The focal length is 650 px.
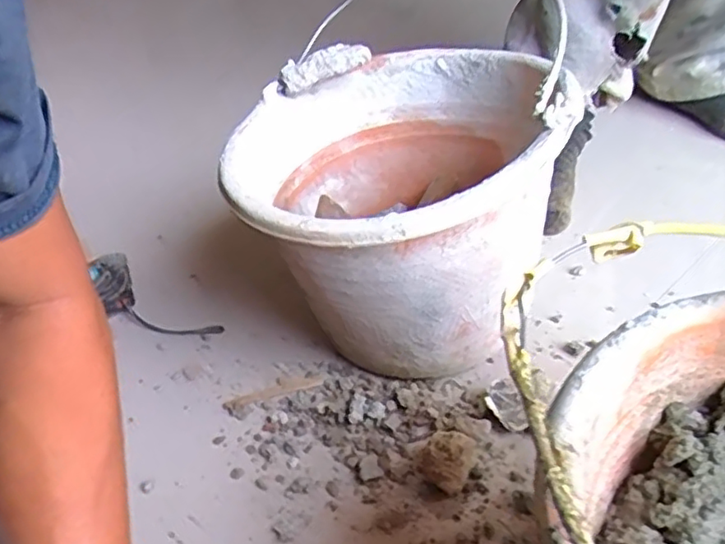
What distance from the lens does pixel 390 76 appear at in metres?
0.604

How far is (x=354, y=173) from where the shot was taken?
633mm

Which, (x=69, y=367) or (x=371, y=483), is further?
(x=371, y=483)

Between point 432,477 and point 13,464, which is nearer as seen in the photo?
point 13,464

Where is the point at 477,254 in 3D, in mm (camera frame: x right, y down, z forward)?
(77, -12, 436)

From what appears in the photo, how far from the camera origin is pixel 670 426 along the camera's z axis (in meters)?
0.322

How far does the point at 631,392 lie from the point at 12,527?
0.306 meters

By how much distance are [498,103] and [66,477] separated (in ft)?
1.497

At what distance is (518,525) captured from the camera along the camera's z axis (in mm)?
436

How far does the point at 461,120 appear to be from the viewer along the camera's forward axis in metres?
0.619

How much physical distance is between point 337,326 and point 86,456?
226 millimetres

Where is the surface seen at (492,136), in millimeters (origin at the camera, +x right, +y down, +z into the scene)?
(120, -125, 598)

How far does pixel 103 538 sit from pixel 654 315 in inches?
11.50

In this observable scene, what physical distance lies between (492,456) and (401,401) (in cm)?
8.1

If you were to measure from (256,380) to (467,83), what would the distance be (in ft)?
1.075

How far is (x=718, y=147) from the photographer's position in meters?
0.835

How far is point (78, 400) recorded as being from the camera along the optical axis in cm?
31.9

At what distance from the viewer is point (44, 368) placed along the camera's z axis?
1.021ft

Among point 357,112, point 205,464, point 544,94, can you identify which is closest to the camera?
point 544,94

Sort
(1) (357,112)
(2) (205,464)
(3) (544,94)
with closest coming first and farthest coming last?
(3) (544,94) → (2) (205,464) → (1) (357,112)

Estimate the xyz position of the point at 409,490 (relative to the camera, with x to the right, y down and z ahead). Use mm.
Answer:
(34, 157, 464)

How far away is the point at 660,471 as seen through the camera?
1.013 feet

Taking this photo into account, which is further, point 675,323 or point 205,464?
point 205,464
